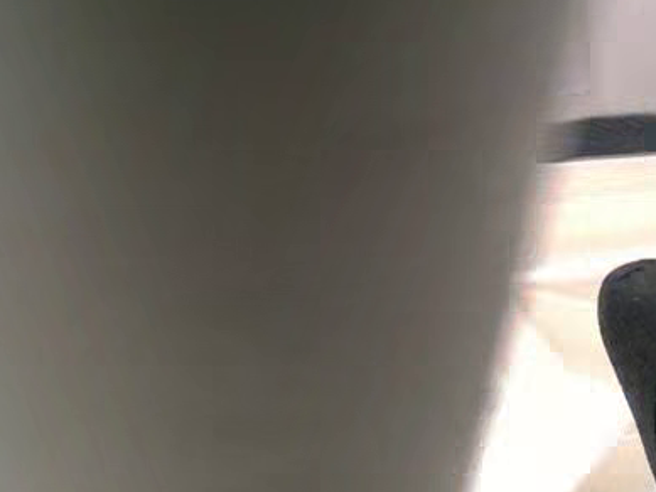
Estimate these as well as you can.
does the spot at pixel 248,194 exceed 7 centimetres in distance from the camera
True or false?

false

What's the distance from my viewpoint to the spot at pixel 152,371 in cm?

4.6

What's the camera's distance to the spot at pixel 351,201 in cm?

4.2

